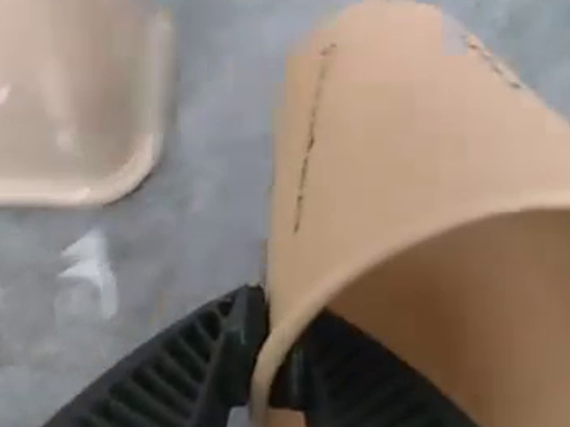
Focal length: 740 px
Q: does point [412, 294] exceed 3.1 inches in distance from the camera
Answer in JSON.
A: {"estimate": true}
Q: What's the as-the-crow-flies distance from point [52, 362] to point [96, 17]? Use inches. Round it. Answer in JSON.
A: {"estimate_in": 3}
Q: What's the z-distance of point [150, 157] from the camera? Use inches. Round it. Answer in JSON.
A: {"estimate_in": 8}
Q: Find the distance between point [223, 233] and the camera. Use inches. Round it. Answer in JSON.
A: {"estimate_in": 8}
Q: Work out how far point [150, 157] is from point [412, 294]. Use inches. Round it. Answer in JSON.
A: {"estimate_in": 3}
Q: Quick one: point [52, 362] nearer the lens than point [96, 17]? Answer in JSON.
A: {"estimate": false}
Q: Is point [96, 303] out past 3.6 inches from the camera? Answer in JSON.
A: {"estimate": true}
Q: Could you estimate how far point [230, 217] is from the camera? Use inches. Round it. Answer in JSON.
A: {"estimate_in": 8}
